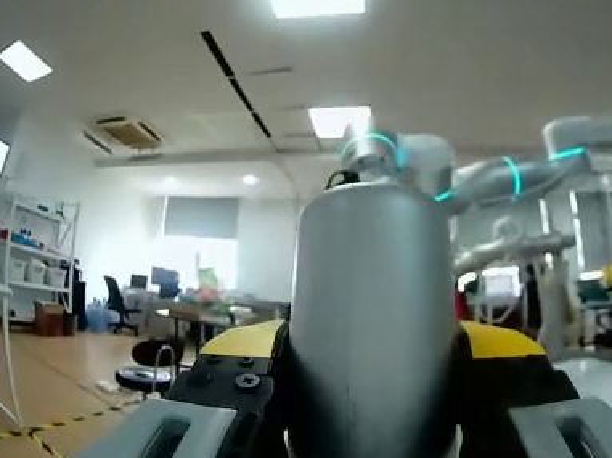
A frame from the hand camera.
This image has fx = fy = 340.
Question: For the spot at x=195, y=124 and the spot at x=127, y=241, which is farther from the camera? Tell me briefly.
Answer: Looks like the spot at x=127, y=241.

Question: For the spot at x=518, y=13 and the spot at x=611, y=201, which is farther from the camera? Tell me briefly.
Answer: Looks like the spot at x=611, y=201.

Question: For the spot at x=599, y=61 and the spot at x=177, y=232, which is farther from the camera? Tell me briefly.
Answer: Looks like the spot at x=177, y=232.

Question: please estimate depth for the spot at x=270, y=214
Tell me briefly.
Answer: Close to 5.5 meters.

